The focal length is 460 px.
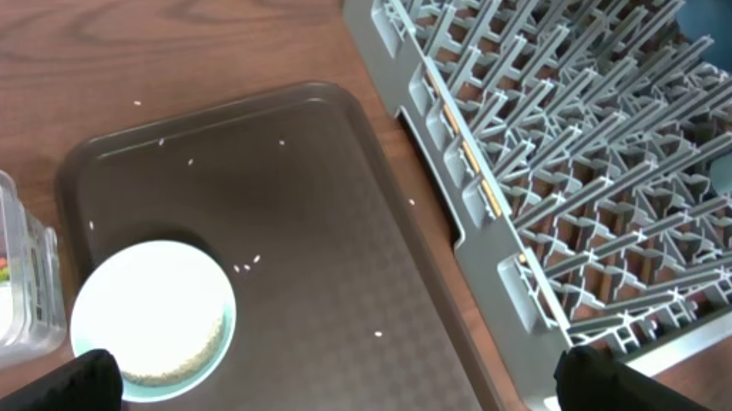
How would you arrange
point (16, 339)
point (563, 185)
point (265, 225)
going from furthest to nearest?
1. point (563, 185)
2. point (265, 225)
3. point (16, 339)

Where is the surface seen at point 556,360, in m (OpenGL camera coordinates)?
(0.146, -0.120, -0.362)

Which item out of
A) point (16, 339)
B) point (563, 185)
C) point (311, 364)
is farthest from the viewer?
point (563, 185)

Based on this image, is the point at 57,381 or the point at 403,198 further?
the point at 403,198

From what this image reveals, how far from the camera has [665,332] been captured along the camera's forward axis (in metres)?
0.461

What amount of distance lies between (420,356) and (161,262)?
236mm

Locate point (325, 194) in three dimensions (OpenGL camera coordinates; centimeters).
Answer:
(-4.1, 1.1, -45.4)

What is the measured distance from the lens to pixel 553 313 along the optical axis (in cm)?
35.2

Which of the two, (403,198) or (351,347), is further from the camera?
(403,198)

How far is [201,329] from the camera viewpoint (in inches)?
14.52

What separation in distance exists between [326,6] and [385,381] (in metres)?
0.420

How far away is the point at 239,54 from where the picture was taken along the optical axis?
500 mm

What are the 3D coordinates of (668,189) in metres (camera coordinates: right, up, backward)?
(0.328, 0.017, -0.517)

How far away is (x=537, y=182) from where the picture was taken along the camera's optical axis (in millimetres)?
502

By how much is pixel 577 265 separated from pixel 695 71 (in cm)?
36.2

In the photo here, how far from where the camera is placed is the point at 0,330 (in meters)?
0.324

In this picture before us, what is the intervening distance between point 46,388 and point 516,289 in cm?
36.3

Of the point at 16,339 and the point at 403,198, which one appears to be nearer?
the point at 16,339

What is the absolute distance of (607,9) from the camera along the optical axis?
57.2 centimetres

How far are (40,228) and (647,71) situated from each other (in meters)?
0.647

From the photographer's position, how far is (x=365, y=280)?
0.429 meters

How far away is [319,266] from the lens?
426mm

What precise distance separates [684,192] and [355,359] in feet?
1.311
